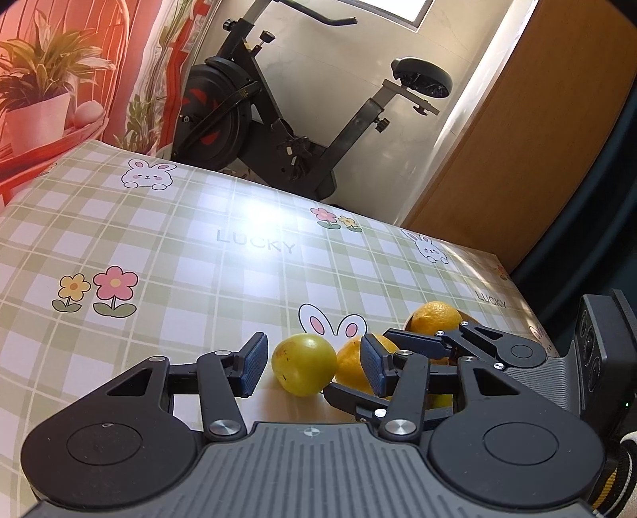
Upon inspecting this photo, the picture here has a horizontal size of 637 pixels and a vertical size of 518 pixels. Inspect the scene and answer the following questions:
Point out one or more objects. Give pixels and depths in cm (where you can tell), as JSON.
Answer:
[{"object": "orange", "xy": [353, 368]}, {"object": "yellow-green fruit", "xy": [305, 364], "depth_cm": 19.2}, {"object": "checked worktop", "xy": [179, 255], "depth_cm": 26.7}]

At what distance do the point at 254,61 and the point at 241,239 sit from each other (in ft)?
2.948

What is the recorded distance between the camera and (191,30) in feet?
2.244

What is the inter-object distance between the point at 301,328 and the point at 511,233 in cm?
62.7

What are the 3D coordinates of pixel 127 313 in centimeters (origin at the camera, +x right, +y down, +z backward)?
(-14.5, 3.5, -20.0)

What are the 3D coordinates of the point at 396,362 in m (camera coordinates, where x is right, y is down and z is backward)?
(0.031, 0.035, -0.104)

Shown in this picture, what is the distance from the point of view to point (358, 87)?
1.078m

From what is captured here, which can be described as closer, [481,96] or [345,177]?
[481,96]

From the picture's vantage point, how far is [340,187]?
1.406 m

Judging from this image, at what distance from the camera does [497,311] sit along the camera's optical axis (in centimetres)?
43.8

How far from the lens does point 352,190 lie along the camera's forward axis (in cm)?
141.0

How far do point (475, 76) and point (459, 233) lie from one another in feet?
1.932

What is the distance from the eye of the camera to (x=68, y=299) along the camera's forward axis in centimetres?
18.0

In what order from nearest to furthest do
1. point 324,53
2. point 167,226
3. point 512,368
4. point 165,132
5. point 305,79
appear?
1. point 512,368
2. point 167,226
3. point 165,132
4. point 324,53
5. point 305,79

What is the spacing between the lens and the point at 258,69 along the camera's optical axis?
87.7cm

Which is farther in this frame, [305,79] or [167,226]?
[305,79]

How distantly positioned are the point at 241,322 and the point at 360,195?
50.44 inches

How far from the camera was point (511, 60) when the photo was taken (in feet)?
1.324
